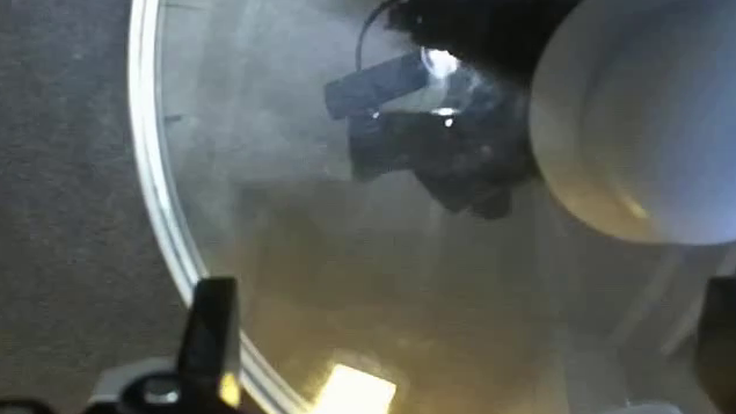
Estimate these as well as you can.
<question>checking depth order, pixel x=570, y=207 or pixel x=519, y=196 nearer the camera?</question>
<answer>pixel x=570, y=207</answer>
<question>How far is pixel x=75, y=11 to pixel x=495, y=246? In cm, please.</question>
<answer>13.4</answer>
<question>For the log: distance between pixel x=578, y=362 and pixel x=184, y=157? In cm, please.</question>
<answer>12.8</answer>
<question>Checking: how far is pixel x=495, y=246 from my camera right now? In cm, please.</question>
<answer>24.4</answer>
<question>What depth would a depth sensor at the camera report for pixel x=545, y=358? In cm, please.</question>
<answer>25.0</answer>
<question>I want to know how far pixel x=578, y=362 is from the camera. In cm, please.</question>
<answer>25.0</answer>
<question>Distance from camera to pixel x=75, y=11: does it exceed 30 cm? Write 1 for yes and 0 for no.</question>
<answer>0</answer>
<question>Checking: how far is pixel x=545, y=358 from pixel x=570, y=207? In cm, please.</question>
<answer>6.2</answer>
